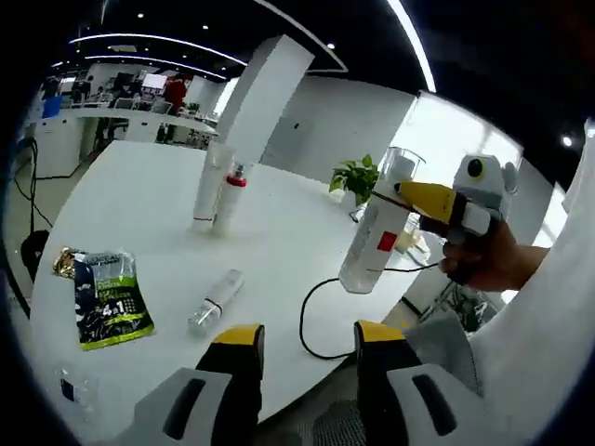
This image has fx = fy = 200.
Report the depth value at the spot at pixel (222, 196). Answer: 35.0 cm.
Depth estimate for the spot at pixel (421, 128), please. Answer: 204.6 cm.
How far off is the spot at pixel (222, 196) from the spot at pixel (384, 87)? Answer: 316.1 cm.
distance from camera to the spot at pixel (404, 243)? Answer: 99.2 cm.
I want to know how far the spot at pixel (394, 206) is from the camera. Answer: 13.1 cm.
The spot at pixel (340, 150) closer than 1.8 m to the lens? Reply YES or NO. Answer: NO.
